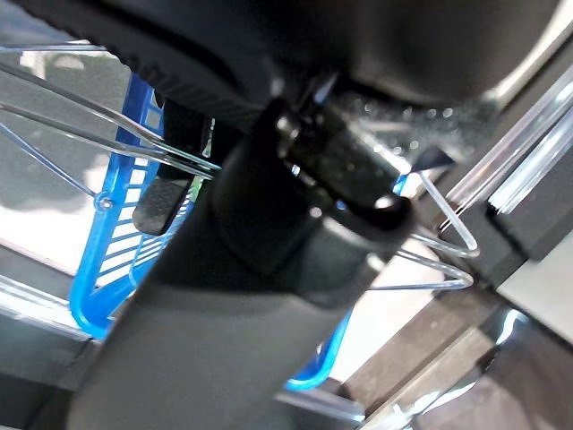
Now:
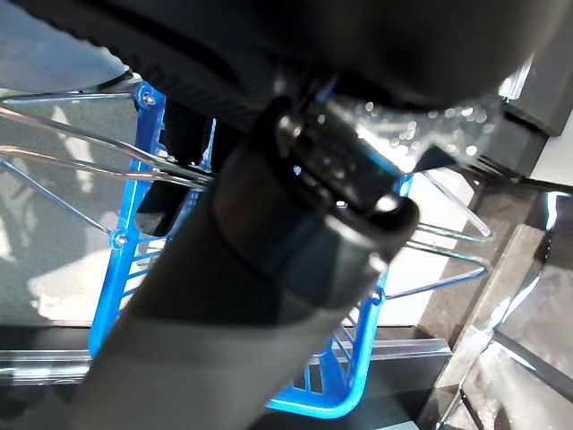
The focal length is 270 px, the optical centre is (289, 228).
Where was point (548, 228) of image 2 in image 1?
[499, 342]
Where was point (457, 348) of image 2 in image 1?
[372, 420]
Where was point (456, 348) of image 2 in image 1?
[370, 419]
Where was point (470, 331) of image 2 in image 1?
[390, 408]
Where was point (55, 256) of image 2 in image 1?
[14, 172]
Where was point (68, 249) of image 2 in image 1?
[29, 170]
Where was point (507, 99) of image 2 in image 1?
[499, 208]
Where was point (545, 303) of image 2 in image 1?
[470, 411]
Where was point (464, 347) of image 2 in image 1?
[378, 421]
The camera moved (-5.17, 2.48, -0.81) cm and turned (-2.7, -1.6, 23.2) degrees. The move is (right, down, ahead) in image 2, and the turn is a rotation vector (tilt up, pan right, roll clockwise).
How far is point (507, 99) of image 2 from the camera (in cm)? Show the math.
In image 1: (499, 208)
Lens distortion: small
With the camera's turn undone = (499, 208) rotated by (2.7, 1.6, -23.2) degrees = (485, 109)
Shift in x = 485 - 507 = -22 px
Pixels from centre = 485 - 289 = 196 px
Depth = (focal length * move right - pixels from centre * move ahead) / shift = (270 * (-5.17) - 196 * (-0.81)) / (-22) = (-1395.9 - (-158.76)) / (-22) = -1237.14 / (-22) = 56.2 cm
